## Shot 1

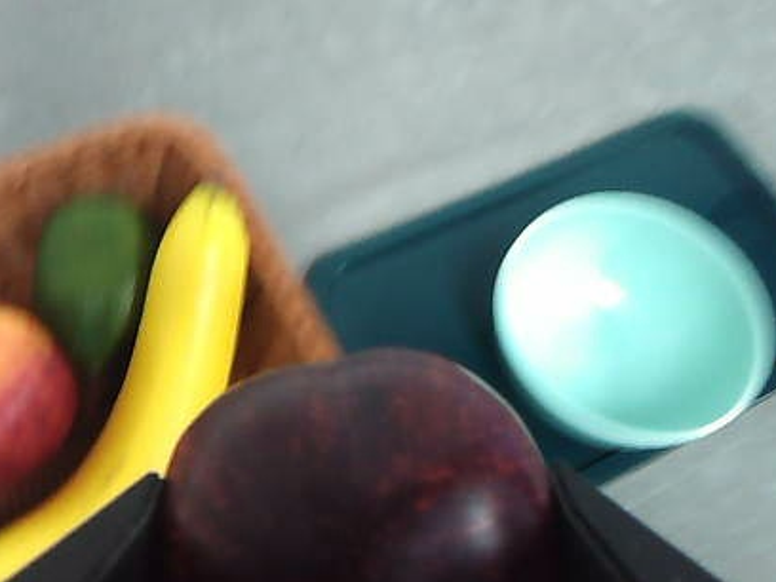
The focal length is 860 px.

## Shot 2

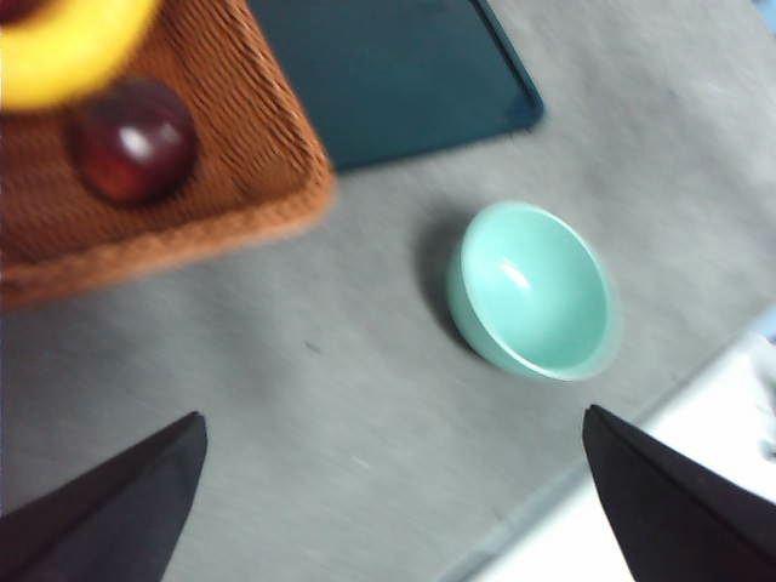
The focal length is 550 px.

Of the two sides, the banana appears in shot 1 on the left.
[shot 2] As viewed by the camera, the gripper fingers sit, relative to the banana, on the right.
